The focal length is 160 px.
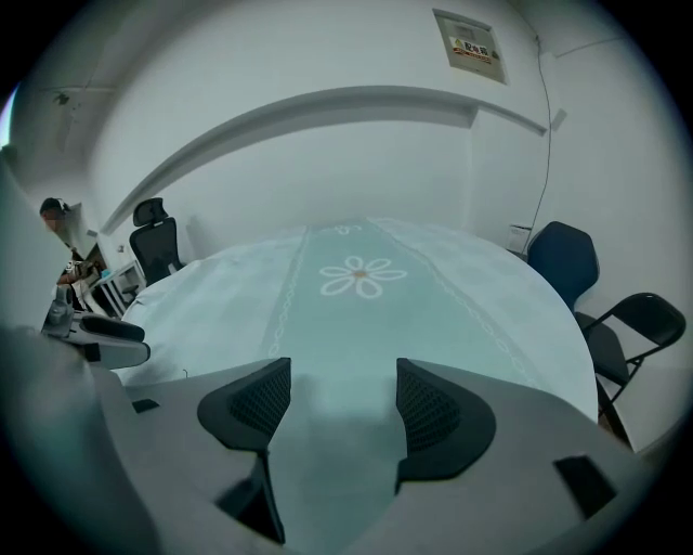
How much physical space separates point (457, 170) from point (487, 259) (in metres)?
0.94

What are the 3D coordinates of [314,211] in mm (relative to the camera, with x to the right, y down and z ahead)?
(-197, -445, 1033)

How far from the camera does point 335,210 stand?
1.02 metres

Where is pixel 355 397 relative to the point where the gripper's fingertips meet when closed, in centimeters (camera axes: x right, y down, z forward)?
(1.6, 4.1, 0.7)

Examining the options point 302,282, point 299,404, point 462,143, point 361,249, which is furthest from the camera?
point 462,143

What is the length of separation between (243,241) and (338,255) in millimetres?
1152

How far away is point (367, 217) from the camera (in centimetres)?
102.9

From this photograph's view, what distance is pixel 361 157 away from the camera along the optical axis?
0.84m

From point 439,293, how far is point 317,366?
18.3 cm

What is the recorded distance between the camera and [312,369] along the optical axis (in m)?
0.14

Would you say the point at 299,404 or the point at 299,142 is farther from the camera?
the point at 299,142

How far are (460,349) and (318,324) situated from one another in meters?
0.15

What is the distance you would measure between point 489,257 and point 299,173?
3.486ft

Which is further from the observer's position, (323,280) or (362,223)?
(362,223)

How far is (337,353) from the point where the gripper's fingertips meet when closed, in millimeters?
49

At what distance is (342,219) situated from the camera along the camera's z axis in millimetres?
1047

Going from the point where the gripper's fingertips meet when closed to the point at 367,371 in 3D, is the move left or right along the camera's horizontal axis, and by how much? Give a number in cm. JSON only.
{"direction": "right", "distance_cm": 2.8}

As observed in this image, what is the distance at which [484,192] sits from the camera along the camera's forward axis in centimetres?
79.8

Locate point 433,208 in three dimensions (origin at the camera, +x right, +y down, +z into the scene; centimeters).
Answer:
(59.2, -46.5, 95.8)

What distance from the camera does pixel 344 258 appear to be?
1.143 ft

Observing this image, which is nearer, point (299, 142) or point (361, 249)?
point (361, 249)

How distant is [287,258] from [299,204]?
0.78 metres

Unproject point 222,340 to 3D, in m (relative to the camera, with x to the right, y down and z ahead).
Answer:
(-0.154, 0.078, 0.172)

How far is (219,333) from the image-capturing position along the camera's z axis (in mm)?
184

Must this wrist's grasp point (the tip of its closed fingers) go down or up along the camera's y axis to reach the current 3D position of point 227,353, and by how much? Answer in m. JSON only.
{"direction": "down", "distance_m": 0.033}

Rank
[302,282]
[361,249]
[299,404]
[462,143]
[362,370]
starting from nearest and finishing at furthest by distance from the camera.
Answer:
[299,404] < [362,370] < [302,282] < [361,249] < [462,143]

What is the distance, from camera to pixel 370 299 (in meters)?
0.22
